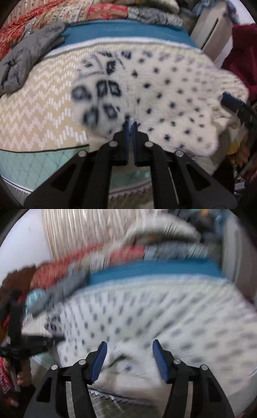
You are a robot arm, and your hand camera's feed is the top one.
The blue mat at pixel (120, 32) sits 35.0 cm from the camera.
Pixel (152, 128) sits 15.3 cm from the camera.
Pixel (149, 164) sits 6.8 cm from the camera.
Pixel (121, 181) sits 11.1 cm from the camera.
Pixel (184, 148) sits 12.5 cm from the camera.
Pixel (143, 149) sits 7.7 cm from the camera.
